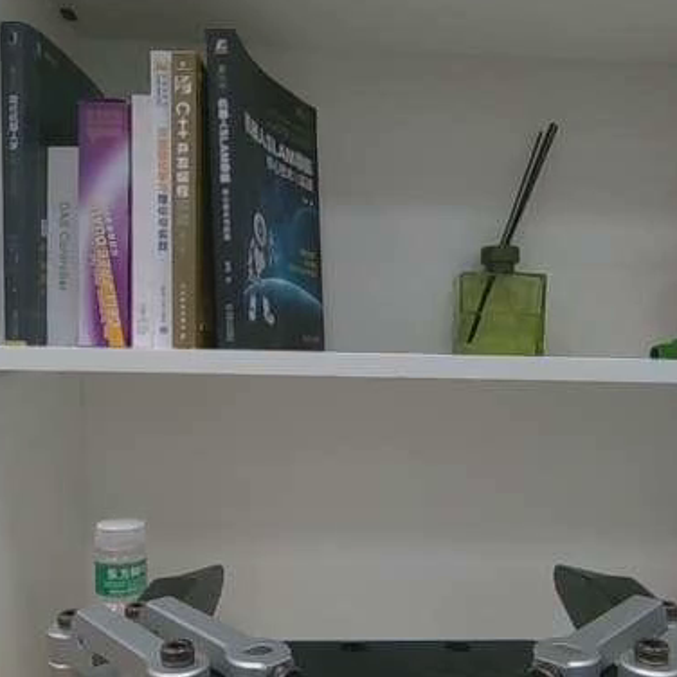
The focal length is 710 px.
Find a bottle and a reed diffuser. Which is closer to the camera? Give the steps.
Bottle: at (121, 537), depth ≈ 56.3 cm
Reed diffuser: at (501, 303), depth ≈ 73.4 cm
Compare the depths: 56.3 < 73.4
Closer: bottle
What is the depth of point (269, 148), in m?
0.639
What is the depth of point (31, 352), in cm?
52.8
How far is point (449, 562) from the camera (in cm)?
79.1
